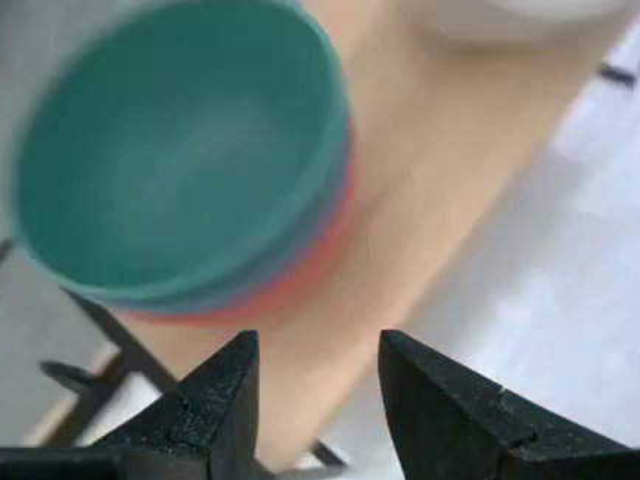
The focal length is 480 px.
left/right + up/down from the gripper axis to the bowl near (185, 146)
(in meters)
0.058 to the left and 0.031 up

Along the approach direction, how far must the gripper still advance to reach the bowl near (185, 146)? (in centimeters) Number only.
15.8

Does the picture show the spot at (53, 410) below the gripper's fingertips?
yes

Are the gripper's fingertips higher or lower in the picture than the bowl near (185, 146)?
lower

